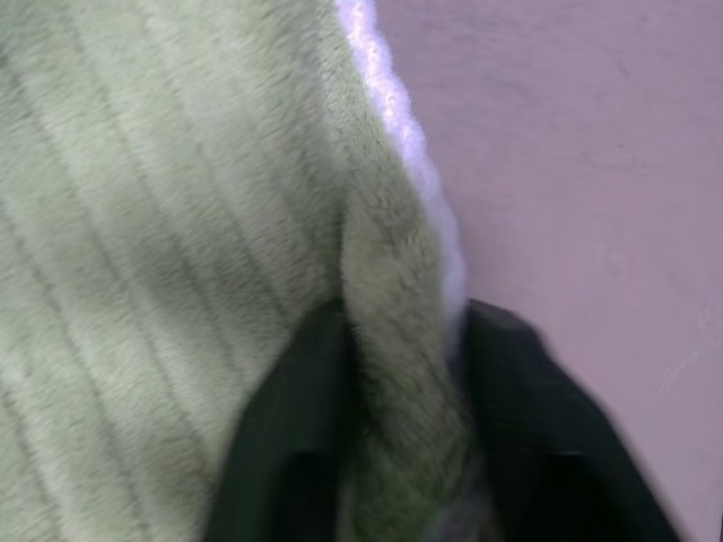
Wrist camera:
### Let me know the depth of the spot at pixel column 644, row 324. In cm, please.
10.0 centimetres

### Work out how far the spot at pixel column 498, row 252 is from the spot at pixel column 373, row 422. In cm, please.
4.7 centimetres

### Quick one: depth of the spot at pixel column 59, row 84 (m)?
0.089 metres

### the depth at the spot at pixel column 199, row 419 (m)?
0.082 metres

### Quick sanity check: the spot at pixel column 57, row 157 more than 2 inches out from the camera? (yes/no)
yes

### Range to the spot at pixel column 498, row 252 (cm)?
9.9 centimetres

